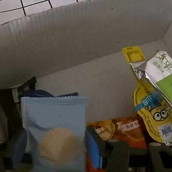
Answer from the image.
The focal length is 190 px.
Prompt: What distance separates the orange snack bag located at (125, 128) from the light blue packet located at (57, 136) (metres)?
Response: Roughly 0.076 metres.

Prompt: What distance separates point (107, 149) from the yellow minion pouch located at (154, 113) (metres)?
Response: Roughly 0.110 metres.

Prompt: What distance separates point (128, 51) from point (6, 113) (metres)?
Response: Roughly 0.160 metres.

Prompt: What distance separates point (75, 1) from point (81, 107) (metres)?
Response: Roughly 0.225 metres.

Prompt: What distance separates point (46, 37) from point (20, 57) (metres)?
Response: Roughly 0.036 metres.

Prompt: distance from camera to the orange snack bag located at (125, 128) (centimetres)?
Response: Around 19.6 centimetres.

